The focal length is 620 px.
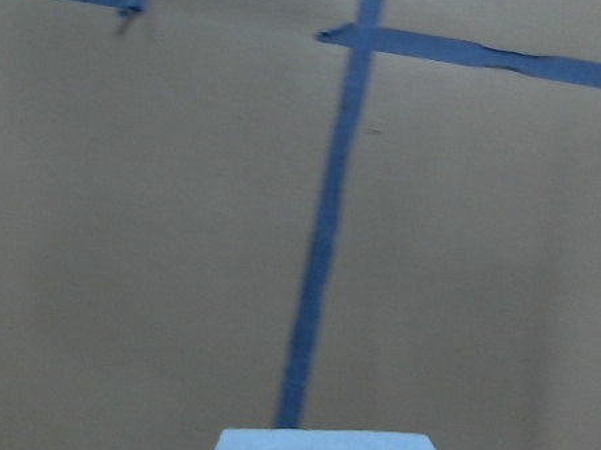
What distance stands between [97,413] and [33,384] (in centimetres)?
2.7

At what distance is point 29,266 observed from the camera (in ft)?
0.765

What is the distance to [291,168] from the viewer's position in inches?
9.54

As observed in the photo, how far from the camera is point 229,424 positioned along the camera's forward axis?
0.235 m

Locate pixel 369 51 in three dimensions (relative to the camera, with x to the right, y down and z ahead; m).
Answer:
(0.028, -0.070, 0.248)

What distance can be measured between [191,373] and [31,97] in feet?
0.411

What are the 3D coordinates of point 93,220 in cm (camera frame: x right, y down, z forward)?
(-8.0, -0.2, 23.6)

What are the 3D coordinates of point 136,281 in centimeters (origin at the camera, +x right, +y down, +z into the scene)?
(-6.3, 2.2, 23.6)

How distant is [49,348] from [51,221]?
0.160 ft

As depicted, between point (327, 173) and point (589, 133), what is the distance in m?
0.105

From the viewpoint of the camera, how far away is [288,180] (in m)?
0.242

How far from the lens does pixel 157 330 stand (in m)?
0.235

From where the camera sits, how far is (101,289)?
0.235 meters

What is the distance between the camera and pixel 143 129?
0.785 ft

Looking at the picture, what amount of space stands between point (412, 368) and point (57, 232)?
0.482 ft

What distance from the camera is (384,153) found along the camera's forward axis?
0.245 m

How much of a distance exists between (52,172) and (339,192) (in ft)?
0.370

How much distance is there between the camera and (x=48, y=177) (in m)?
0.236
